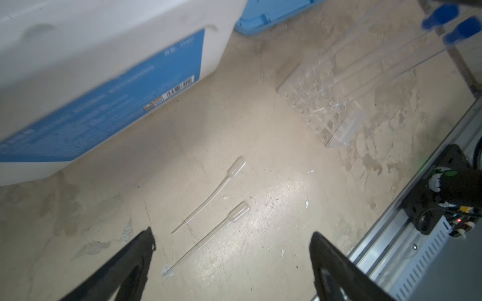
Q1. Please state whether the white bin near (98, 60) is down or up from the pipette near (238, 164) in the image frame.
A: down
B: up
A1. B

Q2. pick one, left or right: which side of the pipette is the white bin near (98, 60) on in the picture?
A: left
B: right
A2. A

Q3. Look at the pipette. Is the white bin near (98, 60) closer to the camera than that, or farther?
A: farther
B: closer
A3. B

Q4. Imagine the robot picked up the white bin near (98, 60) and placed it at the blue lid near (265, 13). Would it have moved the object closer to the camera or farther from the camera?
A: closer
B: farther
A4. B

